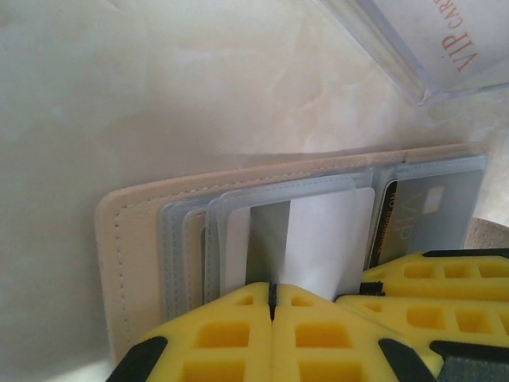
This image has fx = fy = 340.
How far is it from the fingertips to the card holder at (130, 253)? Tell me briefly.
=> Around 4.0 cm to the card holder at (130, 253).
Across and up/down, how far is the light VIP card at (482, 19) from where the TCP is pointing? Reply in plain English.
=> 5.6 cm to the right and 7.1 cm up in the gripper frame.
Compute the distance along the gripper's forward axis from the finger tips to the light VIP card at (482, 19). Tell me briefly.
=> Roughly 3.0 cm.
